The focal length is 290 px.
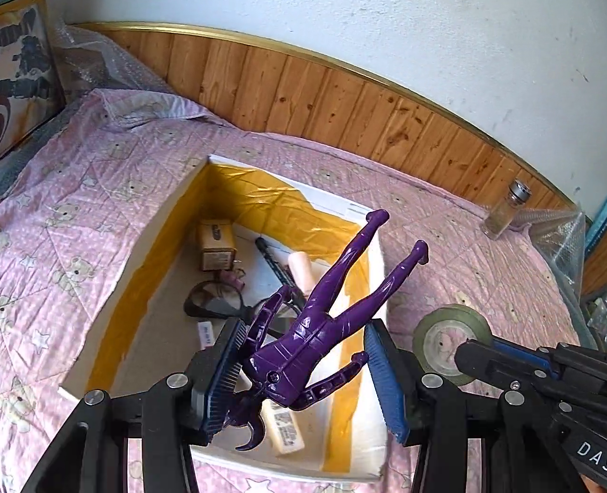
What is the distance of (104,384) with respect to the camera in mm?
188

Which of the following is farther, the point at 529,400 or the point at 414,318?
the point at 414,318

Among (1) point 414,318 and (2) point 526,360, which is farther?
(1) point 414,318

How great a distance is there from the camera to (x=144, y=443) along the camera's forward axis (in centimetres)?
4.9

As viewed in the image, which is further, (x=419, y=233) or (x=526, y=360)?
(x=419, y=233)

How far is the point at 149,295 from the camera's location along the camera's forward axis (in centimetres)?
27.8

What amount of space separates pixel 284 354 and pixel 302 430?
0.224m

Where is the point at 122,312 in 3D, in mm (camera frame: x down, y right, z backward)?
(58, -159, -217)

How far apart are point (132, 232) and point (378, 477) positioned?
40.6 centimetres

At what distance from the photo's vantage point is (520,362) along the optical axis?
10.4 centimetres

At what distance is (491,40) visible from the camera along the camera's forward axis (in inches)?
18.03

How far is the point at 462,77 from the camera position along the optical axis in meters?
0.543

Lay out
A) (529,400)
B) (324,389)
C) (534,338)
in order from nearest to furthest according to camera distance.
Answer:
(529,400)
(324,389)
(534,338)

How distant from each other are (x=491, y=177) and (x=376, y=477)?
0.852m

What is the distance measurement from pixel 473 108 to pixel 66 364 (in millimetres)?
923

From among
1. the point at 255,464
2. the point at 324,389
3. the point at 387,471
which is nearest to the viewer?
the point at 324,389

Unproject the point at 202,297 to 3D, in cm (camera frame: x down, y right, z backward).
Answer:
(6.1, -12.1, -33.2)

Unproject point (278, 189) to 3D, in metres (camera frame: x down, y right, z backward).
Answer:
(-0.071, -0.031, -0.359)

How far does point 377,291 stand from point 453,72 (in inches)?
26.98

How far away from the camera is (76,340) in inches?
9.42

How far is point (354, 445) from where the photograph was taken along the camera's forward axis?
0.203m

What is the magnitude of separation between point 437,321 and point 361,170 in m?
0.583

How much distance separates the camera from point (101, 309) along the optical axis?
0.560 ft
